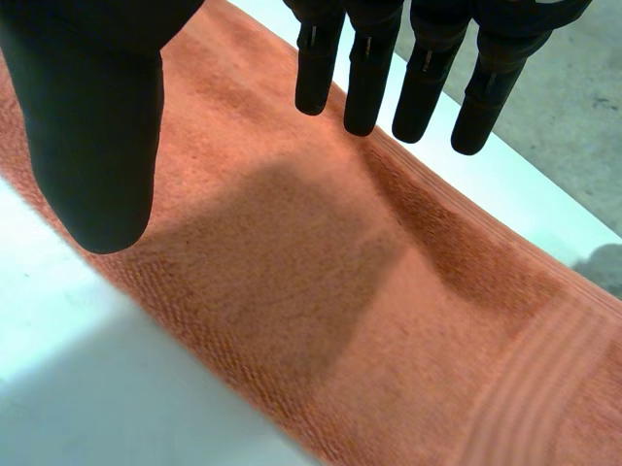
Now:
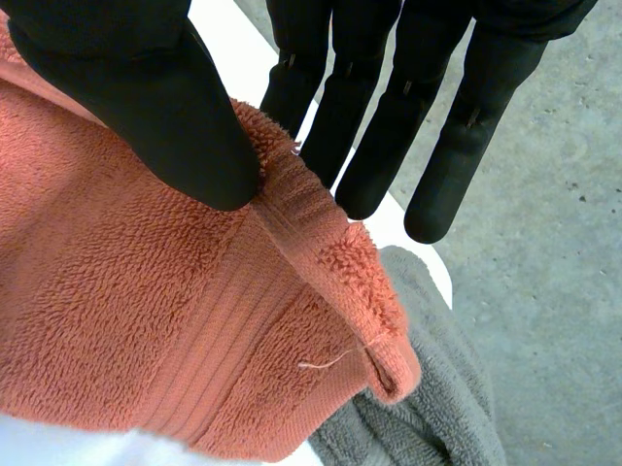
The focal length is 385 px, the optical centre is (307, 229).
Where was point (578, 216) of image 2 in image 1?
out of view
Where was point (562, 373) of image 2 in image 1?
out of view
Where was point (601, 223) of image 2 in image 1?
out of view
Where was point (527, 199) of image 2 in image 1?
out of view
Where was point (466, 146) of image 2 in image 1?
moved
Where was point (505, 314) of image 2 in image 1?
out of view
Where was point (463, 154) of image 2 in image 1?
moved
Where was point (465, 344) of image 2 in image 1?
out of view
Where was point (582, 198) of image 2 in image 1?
out of view
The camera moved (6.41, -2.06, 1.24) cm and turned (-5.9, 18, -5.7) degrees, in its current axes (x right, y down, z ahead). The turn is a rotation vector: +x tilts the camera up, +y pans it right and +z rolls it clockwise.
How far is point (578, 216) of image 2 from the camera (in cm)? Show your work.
Match in image 1: out of view, so can't triangulate
Estimated depth ~ 53.5 cm
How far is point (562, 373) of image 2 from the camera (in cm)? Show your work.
Match in image 1: out of view, so can't triangulate
Estimated depth ~ 65.6 cm
